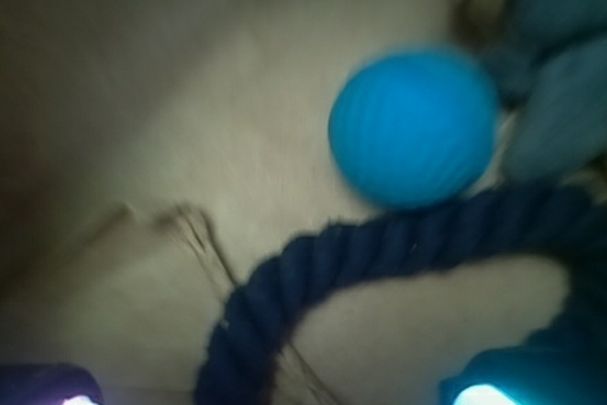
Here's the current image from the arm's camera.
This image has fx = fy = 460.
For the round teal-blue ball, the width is 4.0 cm.
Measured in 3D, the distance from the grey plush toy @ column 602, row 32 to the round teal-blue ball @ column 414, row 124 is 4.8 cm.
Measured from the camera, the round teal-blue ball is 10.3 cm away.
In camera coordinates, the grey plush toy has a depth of 9.8 cm.
